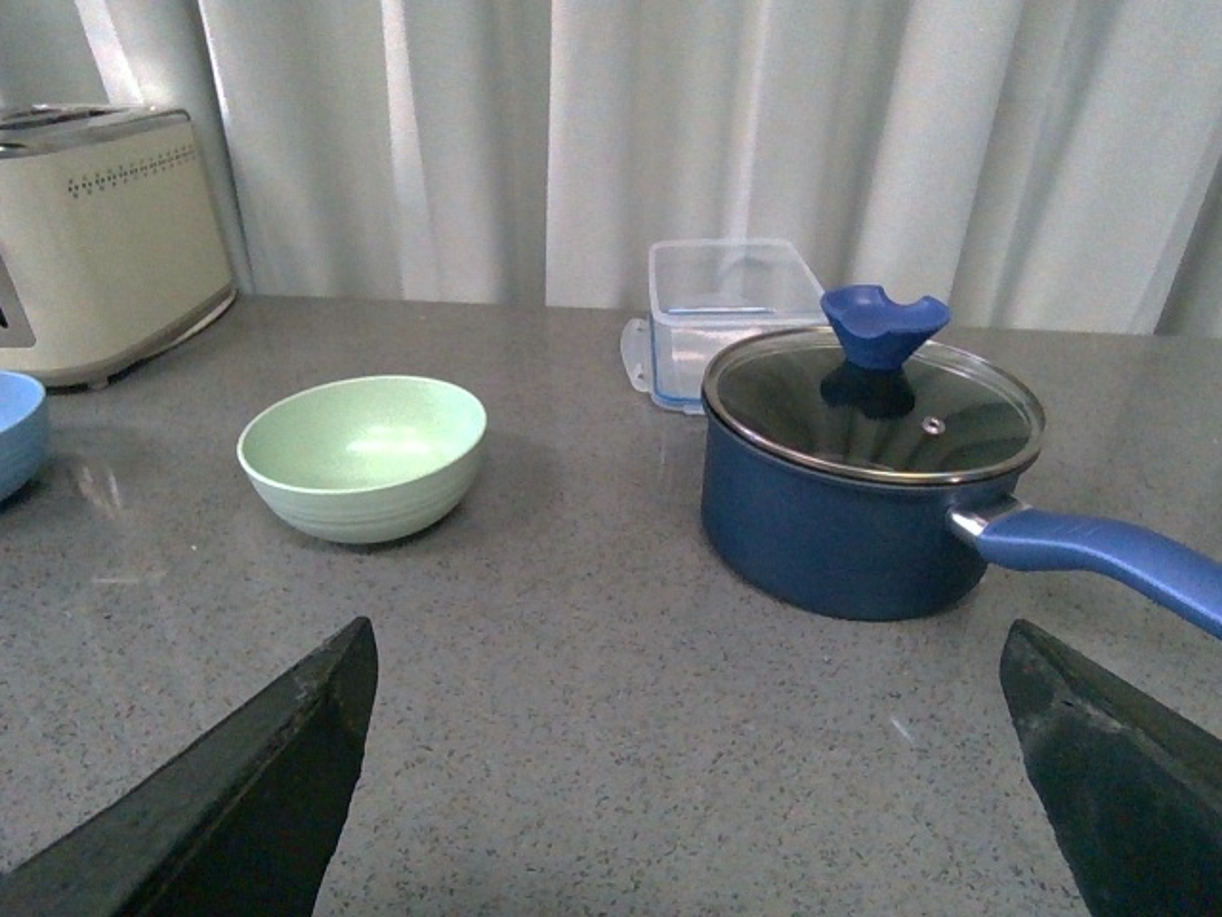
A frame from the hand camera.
Q: In the actual world, the green bowl at (358, 459) is how far from the toaster at (117, 268)? Tell me briefly.
A: The green bowl at (358, 459) and the toaster at (117, 268) sit about 29.9 cm from each other.
